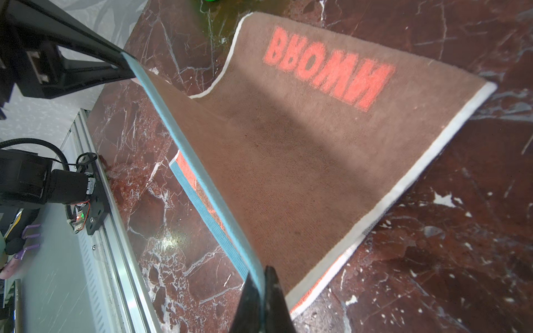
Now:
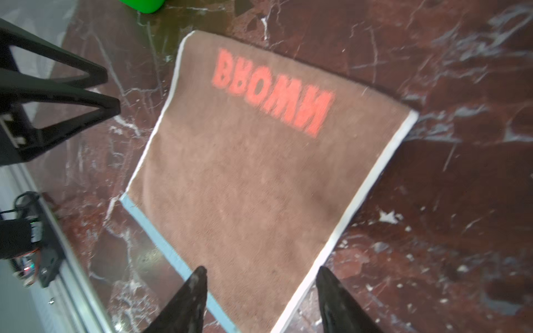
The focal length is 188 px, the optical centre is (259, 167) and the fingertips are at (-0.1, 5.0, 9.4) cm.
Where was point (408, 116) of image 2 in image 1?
[485, 85]
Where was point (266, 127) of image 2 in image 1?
[313, 101]
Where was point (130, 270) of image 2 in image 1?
[164, 228]
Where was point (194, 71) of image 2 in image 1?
[248, 49]
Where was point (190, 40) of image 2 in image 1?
[248, 20]
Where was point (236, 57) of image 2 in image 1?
[290, 34]
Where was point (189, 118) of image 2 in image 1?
[237, 93]
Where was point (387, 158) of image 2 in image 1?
[454, 130]
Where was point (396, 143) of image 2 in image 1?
[468, 113]
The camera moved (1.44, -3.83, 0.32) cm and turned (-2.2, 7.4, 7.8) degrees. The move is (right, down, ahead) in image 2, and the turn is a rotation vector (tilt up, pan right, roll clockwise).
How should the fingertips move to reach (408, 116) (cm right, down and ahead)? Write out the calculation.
Match in image 1: (485, 85)
Lens distortion: small
With the camera's turn undone = (485, 85) rotated by (2.2, -7.4, -7.8) degrees = (425, 62)
Shift in y = 62 - 116 = -54 px
Pixels from centre = 62 - 167 = -105 px
Depth = (focal length × move down - pixels from centre × move ahead) / shift = (188 × (-3.83) - (-105) × 0.32) / (-54) = (-720.04 - (-33.6)) / (-54) = -686.44 / (-54) = 12.7 cm
Right of the camera ≈ 10.1 cm
Down from the camera ≈ -3.2 cm
From the fingertips = (right, down, depth) - fingertips = (10.1, -3.2, 12.7) - (-0.1, 5.0, 9.4) = (10.2, -8.2, 3.3) cm
If I closed now, would that point be between the fingertips? no
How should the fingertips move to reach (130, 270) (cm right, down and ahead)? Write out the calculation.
Match in image 1: (164, 228)
Lens distortion: small, but non-square pixels can throw off triangulation
Depth ≈ 26.1 cm
Right of the camera ≈ -17.9 cm
Down from the camera ≈ 13.3 cm
From the fingertips = (right, down, depth) - fingertips = (-17.9, 13.3, 26.1) - (-0.1, 5.0, 9.4) = (-17.8, 8.3, 16.7) cm
If I closed now, would that point be between the fingertips? no
